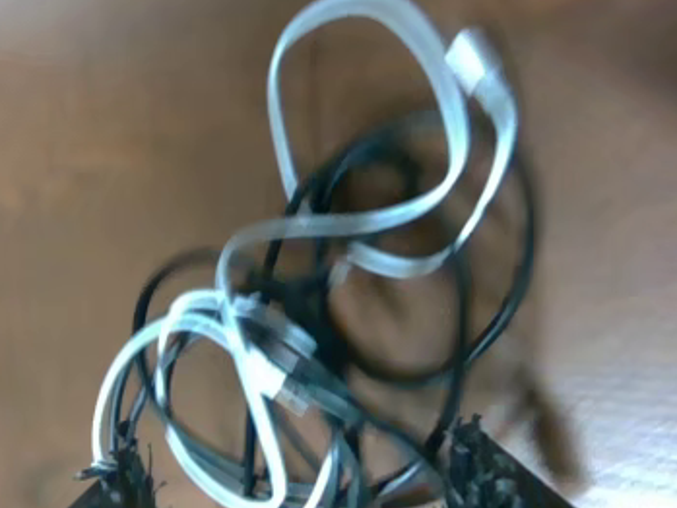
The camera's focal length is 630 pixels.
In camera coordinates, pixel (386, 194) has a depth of 0.248 m.
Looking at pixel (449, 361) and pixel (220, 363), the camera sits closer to pixel (449, 361).
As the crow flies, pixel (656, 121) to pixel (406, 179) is 0.084 m.
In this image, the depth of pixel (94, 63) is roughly 0.386 m.
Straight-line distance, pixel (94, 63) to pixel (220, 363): 0.213 m.
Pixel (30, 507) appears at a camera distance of 0.448 m.
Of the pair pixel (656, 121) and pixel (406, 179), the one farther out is pixel (406, 179).
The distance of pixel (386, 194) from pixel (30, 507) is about 0.385 m.
